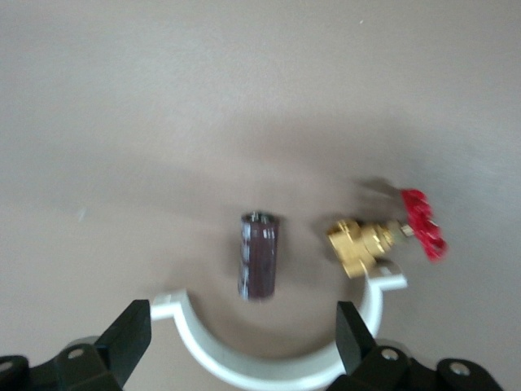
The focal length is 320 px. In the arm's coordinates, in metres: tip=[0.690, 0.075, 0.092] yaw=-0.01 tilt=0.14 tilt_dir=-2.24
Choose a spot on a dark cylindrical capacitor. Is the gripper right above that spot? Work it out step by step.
Dark cylindrical capacitor: pixel (258, 255)
Spot straight below the gripper: (257, 265)
Offset right in the picture ≈ 0.002 m
Offset up in the picture ≈ 0.008 m
Picture right, in the arm's axes = (cos(yaw), sin(yaw)) = (cos(-0.01), sin(-0.01)) = (1.000, -0.010)
Picture up, in the arm's axes = (-sin(yaw), cos(yaw)) = (0.010, 1.000)
Move = offset right * picture right + offset up * picture up = 0.002 * (1.000, -0.010) + 0.008 * (0.010, 1.000) = (0.002, 0.008) m
Goal = tip + move = (0.690, 0.075) + (0.002, 0.008) = (0.692, 0.083) m
Length of the move = sqrt(0.002^2 + 0.008^2) = 0.008 m
Lined up (within 0.02 m)? 0.008 < 0.02, so yes
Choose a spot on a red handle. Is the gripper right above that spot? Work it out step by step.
Red handle: pixel (422, 223)
Spot straight below the gripper: (257, 265)
Offset right in the picture ≈ 0.109 m
Offset up in the picture ≈ 0.036 m
Picture right, in the arm's axes = (cos(yaw), sin(yaw)) = (cos(-0.01), sin(-0.01)) = (1.000, -0.010)
Picture up, in the arm's axes = (-sin(yaw), cos(yaw)) = (0.010, 1.000)
Move = offset right * picture right + offset up * picture up = 0.109 * (1.000, -0.010) + 0.036 * (0.010, 1.000) = (0.109, 0.035) m
Goal = tip + move = (0.690, 0.075) + (0.109, 0.035) = (0.799, 0.110) m
Length of the move = sqrt(0.109^2 + 0.035^2) = 0.114 m
Lined up (within 0.02 m)? 0.114 >= 0.02, so no
